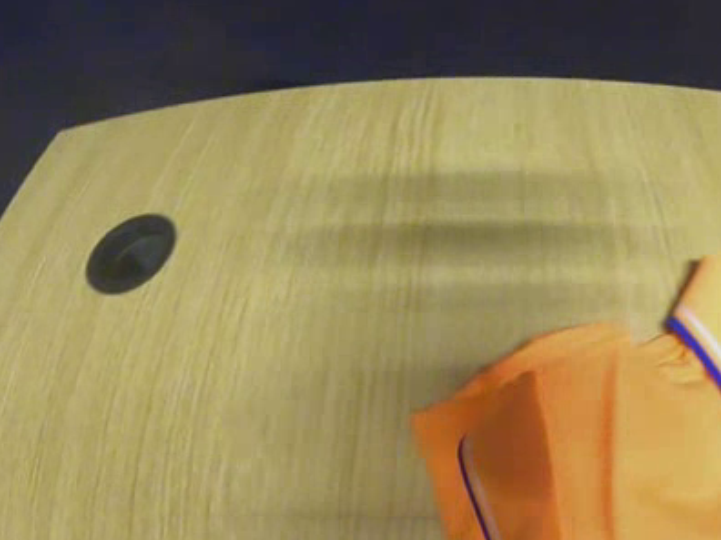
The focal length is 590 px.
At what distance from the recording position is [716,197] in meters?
0.27

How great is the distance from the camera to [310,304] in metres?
0.27

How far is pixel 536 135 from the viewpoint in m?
0.32

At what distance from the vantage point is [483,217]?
284mm

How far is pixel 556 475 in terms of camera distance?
0.19 m

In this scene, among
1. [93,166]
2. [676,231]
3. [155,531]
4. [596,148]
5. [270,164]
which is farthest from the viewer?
[93,166]

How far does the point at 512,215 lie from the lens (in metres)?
0.28

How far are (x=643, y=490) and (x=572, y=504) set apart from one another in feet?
0.09

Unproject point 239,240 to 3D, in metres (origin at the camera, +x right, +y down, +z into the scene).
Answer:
(-0.065, -0.019, 0.306)

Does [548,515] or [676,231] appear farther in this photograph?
[676,231]

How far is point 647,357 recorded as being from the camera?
0.660 ft

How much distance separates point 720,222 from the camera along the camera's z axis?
0.839 ft

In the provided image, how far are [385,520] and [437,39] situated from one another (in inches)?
12.07

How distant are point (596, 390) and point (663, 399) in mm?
26

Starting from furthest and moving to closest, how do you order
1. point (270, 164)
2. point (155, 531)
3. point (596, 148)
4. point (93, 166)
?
point (93, 166)
point (270, 164)
point (596, 148)
point (155, 531)

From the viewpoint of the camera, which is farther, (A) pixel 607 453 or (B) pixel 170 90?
(B) pixel 170 90

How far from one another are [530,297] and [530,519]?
5.27 inches

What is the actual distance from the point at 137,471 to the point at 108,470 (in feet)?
0.06

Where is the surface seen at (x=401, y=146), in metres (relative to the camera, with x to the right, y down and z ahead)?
(0.020, -0.082, 0.332)

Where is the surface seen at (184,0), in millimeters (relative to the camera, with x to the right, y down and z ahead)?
(-125, -194, 323)

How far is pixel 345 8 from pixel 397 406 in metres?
0.26

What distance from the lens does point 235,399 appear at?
0.24m

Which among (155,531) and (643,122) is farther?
(643,122)
